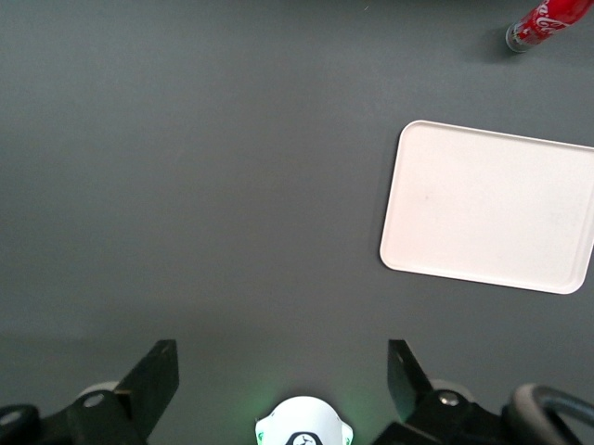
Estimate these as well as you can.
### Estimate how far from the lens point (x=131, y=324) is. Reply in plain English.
Depth: 0.648 m.

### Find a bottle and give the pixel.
(x=547, y=19)

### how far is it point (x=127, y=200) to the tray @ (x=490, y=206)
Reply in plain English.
Estimated: 0.633 m.

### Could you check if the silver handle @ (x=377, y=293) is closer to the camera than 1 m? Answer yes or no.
This image doesn't seem to have a silver handle in it.

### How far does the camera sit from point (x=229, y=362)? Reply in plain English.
It's roughly 0.658 m from the lens.

